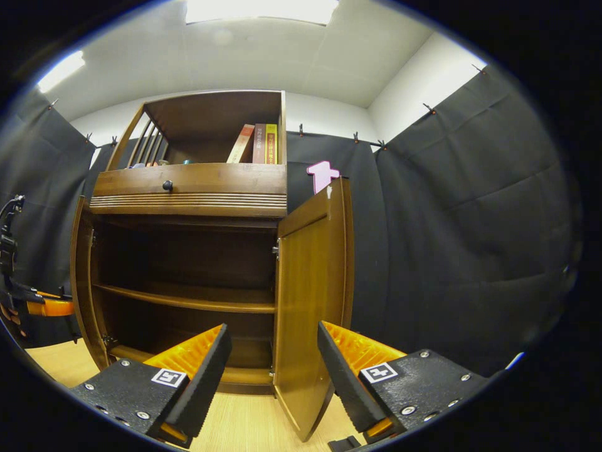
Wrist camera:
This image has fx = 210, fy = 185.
Between the cabinet at [189, 189] and the point at [338, 282], which is nearer the lens? Reply in plain English.
Answer:
Of the point at [338, 282] and the cabinet at [189, 189], the camera is closer to the point at [338, 282].
Distance of the point at [136, 145] from the lens? Reply in plain English.
Answer:
The distance from the camera to the point at [136, 145] is 21.2in.
which one is more distant the point at [301, 308] or the point at [356, 162]
Reply in plain English.
Answer:
Depth comparison of the point at [301, 308] and the point at [356, 162]: the farther is the point at [356, 162].
What's the distance from my viewpoint to the point at [299, 246]? Reply in plain English.
Answer:
The estimated depth of the point at [299, 246] from the camera is 12.9in.
Quick check: how far is the point at [335, 96] from the cabinet at [189, 189]? Reply in plain English.
Answer:
Straight-line distance, the point at [335, 96] to the cabinet at [189, 189]: 109.9in.
camera to the point at [196, 289] distance pls
Reply in plain English.
Answer:
The distance from the camera to the point at [196, 289] is 23.0in.
